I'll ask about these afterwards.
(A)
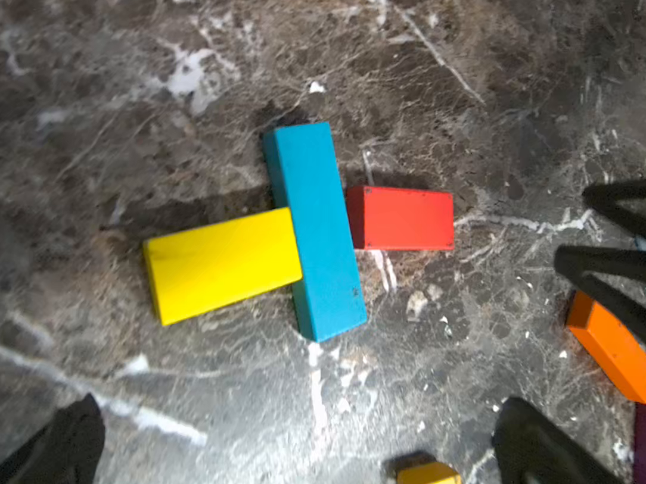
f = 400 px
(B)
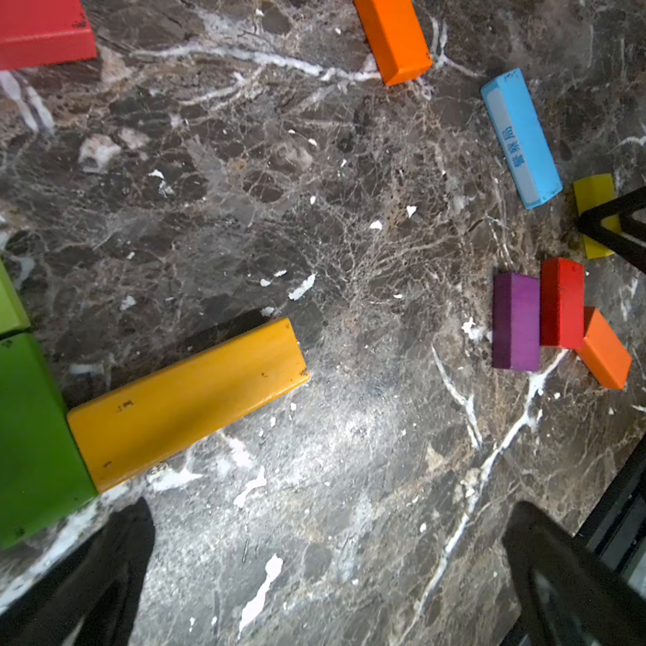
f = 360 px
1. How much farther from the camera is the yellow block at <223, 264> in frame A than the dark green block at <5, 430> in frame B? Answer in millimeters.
40 mm
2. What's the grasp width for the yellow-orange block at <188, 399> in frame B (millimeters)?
30 mm
